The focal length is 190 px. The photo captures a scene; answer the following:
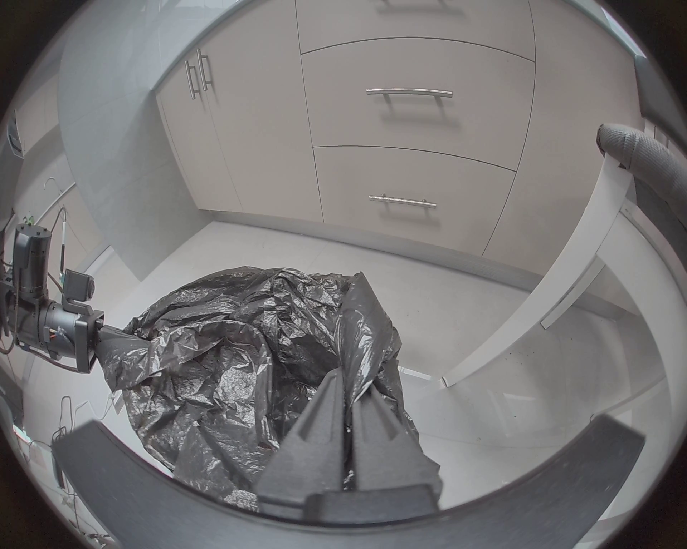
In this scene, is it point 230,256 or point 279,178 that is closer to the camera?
point 279,178

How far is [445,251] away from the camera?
503 millimetres

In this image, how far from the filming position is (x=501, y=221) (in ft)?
1.070

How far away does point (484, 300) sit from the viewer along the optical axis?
446 mm

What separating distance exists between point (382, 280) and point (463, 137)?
39.9 cm

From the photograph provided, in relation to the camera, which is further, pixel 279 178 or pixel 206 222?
pixel 206 222

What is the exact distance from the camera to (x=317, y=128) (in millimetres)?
357

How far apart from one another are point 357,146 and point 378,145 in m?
0.047

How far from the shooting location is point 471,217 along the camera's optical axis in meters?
0.357

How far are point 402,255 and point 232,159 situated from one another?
660 millimetres

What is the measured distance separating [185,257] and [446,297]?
1048 mm

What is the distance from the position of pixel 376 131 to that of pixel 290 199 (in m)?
0.327

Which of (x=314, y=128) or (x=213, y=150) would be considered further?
(x=213, y=150)

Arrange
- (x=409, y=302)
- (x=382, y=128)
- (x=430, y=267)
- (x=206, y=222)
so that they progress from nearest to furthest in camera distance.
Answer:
(x=382, y=128) < (x=409, y=302) < (x=430, y=267) < (x=206, y=222)

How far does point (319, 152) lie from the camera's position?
400 mm

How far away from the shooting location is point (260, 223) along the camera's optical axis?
2.564 feet

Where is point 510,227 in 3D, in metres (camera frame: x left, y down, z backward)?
(-0.375, -0.106, -0.322)

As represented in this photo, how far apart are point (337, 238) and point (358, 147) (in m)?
0.339

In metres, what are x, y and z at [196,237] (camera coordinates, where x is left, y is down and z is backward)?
(0.773, -0.197, -0.812)

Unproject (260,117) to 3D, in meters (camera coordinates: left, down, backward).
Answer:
(0.219, -0.415, -0.371)

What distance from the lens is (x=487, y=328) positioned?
0.389m

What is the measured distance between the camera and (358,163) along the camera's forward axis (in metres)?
0.387

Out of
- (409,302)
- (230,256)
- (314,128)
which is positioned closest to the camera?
(314,128)
